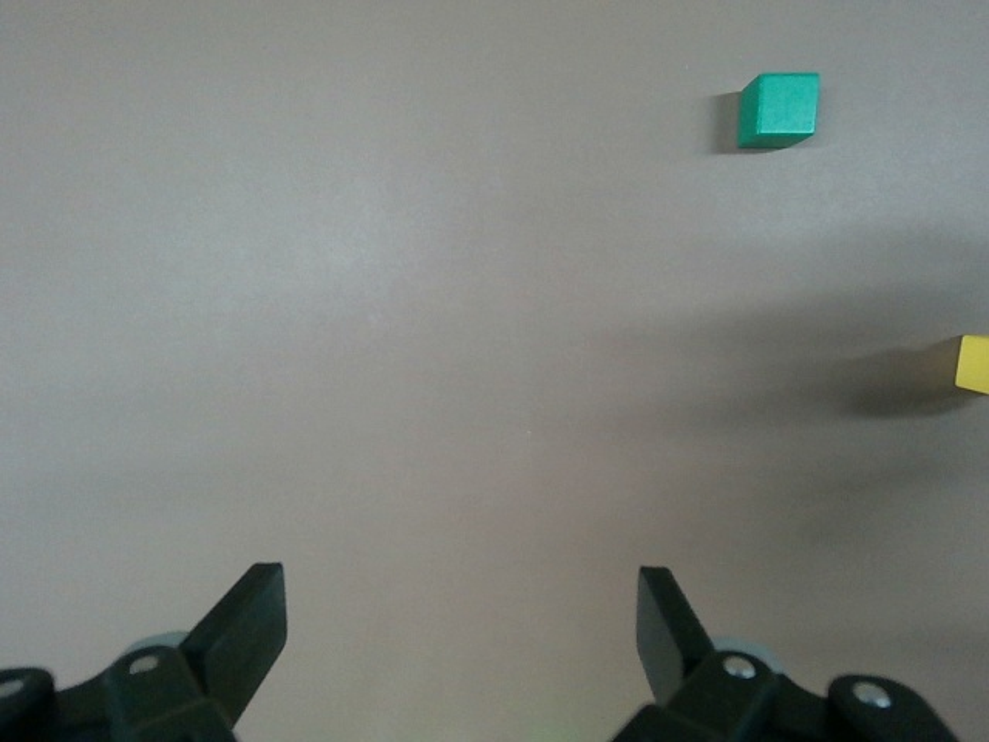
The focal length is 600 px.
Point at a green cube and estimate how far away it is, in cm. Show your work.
Pixel: (776, 110)
Edges: (737, 111), (816, 111)
Span in the image = 816 - 737 = 79 px
Physical span ≈ 6.4 cm
Distance = focal length * physical span / span in the image = 600 * 6.4 / 79 = 48.6 cm
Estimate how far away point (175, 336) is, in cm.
60.6
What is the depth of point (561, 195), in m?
0.563
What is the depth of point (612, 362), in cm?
58.4
